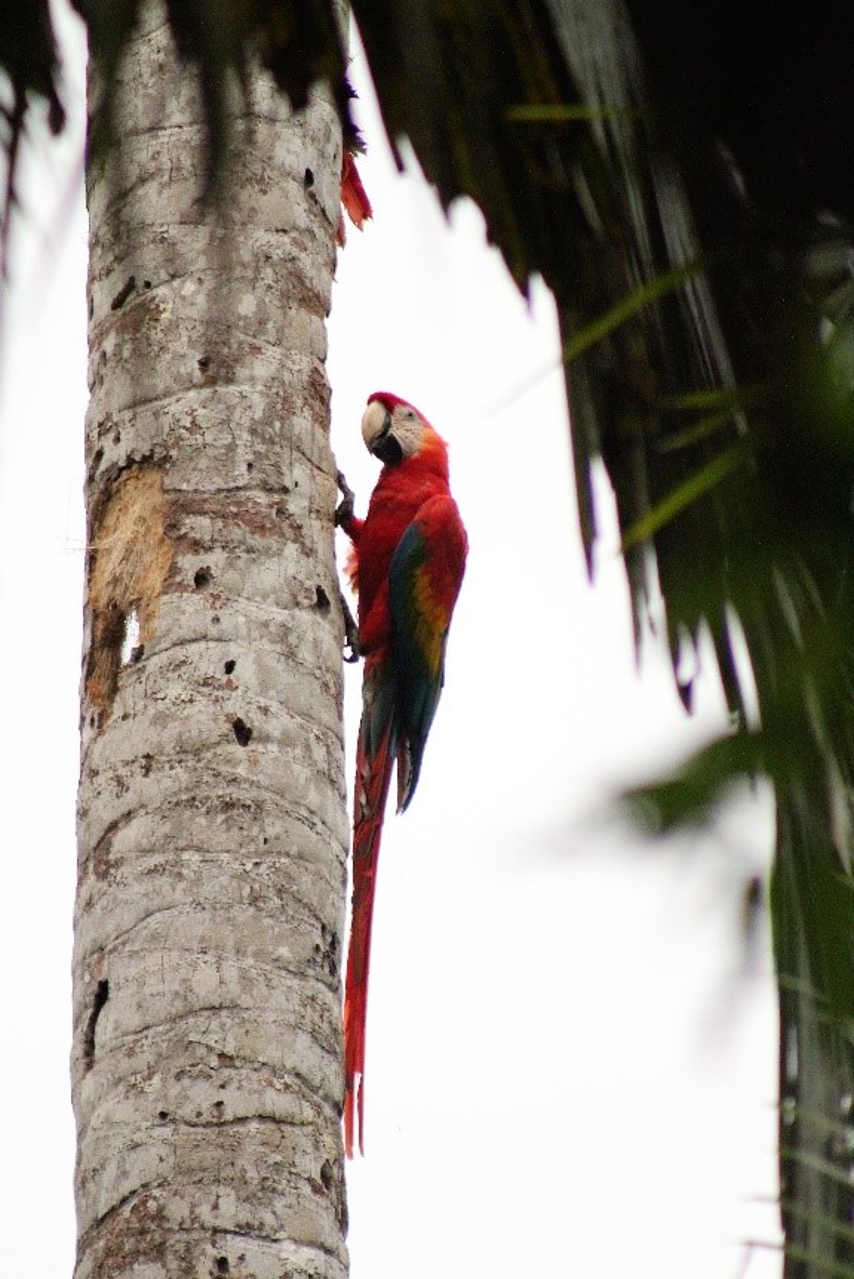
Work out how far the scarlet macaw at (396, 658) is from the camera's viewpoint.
Somewhere near 307 cm.
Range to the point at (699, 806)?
About 137 cm.
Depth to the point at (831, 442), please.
About 141 cm from the camera.
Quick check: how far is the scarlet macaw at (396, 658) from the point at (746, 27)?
They're about 167 cm apart.
